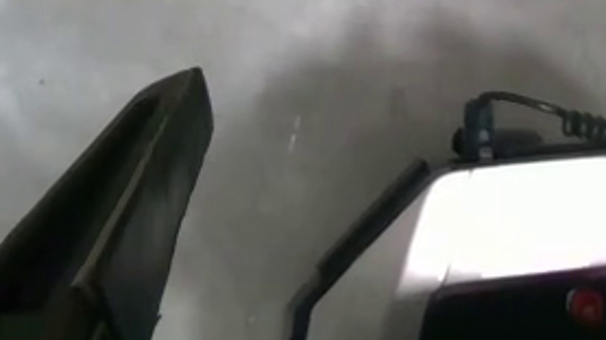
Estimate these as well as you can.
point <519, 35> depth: 75 cm
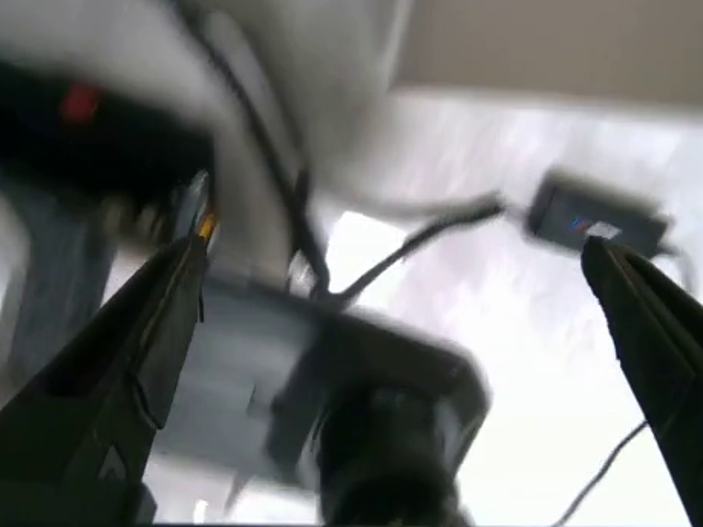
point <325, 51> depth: 70 cm
